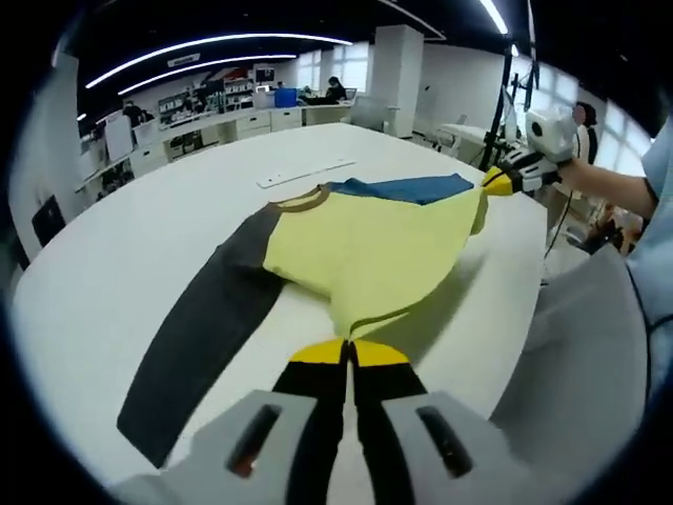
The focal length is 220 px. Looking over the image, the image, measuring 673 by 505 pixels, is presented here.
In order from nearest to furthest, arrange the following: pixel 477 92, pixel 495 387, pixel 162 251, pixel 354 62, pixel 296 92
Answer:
1. pixel 495 387
2. pixel 162 251
3. pixel 296 92
4. pixel 477 92
5. pixel 354 62

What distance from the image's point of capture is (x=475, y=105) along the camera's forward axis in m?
3.187

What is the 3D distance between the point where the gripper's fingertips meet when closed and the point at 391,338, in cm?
12.8

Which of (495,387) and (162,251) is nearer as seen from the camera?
(495,387)

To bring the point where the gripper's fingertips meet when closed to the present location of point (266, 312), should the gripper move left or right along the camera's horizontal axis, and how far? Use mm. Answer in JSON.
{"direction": "left", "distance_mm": 92}

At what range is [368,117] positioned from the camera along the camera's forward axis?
2559 millimetres

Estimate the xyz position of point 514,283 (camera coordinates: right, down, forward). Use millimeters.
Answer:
(282, 59, 290)

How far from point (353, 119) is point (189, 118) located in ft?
13.461

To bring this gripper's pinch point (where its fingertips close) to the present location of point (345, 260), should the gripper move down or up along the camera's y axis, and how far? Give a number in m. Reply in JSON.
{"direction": "up", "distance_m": 0.034}

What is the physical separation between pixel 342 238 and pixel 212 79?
20.661ft

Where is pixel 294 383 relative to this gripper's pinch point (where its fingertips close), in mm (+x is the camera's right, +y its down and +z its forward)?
(-17, 2, -52)

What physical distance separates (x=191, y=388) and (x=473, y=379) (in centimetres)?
31.0

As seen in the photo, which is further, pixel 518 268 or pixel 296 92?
pixel 296 92

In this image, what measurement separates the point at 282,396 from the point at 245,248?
0.284 m

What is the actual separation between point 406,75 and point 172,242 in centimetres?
444.0

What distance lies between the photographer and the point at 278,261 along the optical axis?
0.959ft

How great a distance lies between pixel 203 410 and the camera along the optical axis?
146 mm

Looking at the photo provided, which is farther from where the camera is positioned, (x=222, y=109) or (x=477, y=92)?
(x=222, y=109)

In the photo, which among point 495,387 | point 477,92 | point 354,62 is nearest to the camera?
point 495,387

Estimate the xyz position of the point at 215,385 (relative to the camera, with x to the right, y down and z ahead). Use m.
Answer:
(-0.139, 0.145, 0.171)

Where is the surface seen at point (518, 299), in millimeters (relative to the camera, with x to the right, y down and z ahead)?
(272, 81, 265)

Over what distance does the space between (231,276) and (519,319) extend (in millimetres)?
416

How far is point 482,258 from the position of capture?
1.092ft

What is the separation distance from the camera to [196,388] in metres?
0.159

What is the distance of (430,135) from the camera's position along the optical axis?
398.0 centimetres

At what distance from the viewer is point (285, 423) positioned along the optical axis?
0.156 ft

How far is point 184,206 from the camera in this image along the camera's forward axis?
16.27 inches
